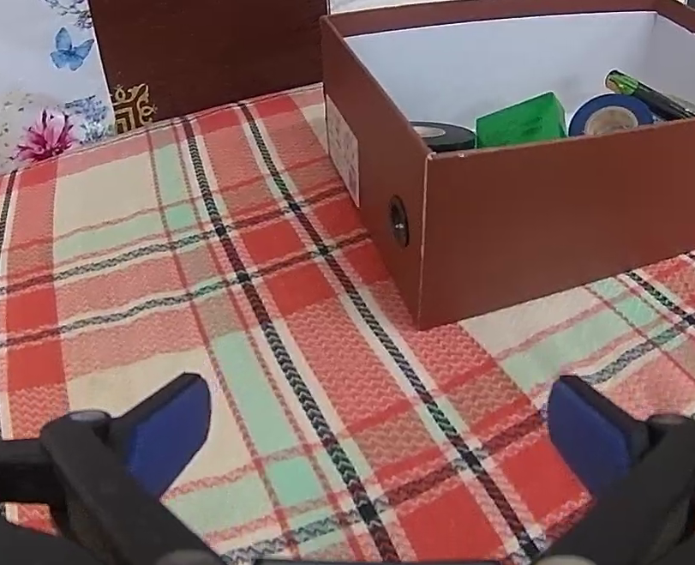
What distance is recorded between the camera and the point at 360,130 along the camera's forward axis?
0.345m

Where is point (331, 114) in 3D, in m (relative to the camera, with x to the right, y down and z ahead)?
(-0.011, -0.109, 0.406)

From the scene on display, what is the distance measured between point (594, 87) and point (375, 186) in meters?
0.224

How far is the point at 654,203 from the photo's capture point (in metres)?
0.313

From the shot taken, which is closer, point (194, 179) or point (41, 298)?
point (41, 298)

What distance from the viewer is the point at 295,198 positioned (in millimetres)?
417

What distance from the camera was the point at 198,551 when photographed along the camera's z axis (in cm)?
6.6

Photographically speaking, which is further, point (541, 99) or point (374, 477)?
point (541, 99)

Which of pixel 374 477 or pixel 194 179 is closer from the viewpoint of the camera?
pixel 374 477

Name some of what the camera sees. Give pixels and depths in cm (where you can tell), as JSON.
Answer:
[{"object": "green packet", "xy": [519, 120], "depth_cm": 40.5}, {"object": "brown open box", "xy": [609, 213], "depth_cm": 30.8}, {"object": "green-black pen", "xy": [653, 93]}, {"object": "plaid tablecloth", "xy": [139, 267], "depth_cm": 37.3}, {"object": "black tape roll", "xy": [443, 135]}, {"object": "blue tape roll", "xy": [596, 124]}]

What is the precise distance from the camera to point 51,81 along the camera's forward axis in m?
0.467

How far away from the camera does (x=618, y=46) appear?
44.0 cm

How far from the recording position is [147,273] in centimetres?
36.9

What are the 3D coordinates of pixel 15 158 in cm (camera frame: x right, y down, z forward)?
(-28.4, -10.1, 48.6)

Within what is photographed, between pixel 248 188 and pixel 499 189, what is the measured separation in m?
0.206

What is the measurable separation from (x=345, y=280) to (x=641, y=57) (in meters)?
0.307

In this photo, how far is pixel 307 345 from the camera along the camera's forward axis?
1.044 feet

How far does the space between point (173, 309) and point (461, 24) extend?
0.857ft
